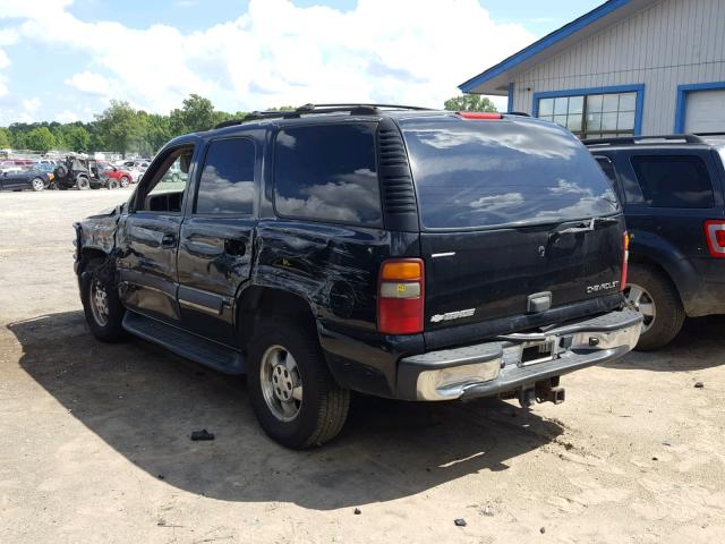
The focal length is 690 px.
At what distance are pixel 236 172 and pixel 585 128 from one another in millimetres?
12445

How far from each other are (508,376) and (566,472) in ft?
2.36

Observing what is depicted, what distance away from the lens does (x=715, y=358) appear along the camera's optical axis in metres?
5.98

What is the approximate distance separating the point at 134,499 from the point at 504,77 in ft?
48.6

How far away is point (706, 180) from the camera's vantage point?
565 cm

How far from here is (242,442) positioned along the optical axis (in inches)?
169

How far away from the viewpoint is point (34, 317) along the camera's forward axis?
762 centimetres

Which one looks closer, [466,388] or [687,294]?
[466,388]

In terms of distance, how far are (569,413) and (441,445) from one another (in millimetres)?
1078

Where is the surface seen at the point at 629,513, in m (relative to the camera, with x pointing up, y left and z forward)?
(-1.20, -1.33, 3.41)

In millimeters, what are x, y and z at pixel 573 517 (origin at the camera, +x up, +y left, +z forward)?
(-1212, -1044, 3385)

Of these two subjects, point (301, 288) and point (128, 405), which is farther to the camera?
point (128, 405)

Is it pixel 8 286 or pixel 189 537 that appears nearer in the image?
pixel 189 537

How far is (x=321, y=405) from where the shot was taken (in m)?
3.87

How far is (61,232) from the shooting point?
1598cm

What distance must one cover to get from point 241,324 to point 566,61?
13.1 m

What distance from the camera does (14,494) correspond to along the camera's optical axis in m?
3.65

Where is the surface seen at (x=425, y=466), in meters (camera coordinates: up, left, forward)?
(-1.13, -0.36, 3.97)

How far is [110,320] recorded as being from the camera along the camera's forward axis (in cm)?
631

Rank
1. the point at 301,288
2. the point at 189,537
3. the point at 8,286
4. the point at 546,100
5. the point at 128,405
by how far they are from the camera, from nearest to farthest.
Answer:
the point at 189,537 < the point at 301,288 < the point at 128,405 < the point at 8,286 < the point at 546,100

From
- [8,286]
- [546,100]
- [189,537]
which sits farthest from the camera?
[546,100]

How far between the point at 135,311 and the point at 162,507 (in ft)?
8.52

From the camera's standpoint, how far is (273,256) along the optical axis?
402 cm
